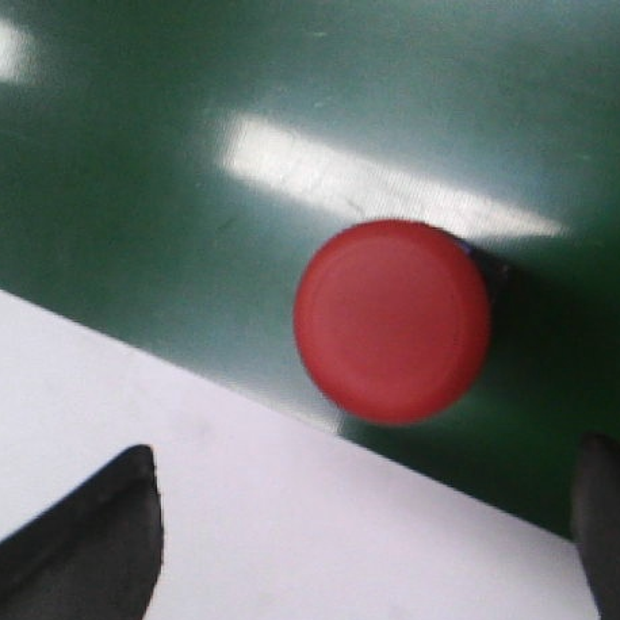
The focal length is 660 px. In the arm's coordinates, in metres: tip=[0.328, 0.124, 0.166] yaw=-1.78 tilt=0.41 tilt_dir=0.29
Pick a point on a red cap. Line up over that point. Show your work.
Red cap: at (391, 320)
Going straight down, the gripper lands at: (436, 415)
Offset right in the picture ≈ 0.004 m
Offset up in the picture ≈ 0.030 m
Picture right, in the arm's axes = (cos(yaw), sin(yaw)) = (cos(-1.78), sin(-1.78)) = (-0.208, -0.978)
Picture up, in the arm's axes = (-sin(yaw), cos(yaw)) = (0.978, -0.208)
Move = offset right × picture right + offset up × picture up = 0.004 × (-0.208, -0.978) + 0.030 × (0.978, -0.208) = (0.029, -0.010) m
Target = tip + move = (0.328, 0.124) + (0.029, -0.010) = (0.357, 0.114) m
Distance to move = √(0.029² + (-0.010)²) = 0.031 m
Lined up before the move (within 0.02 m)? 0.031 ≥ 0.02, so no
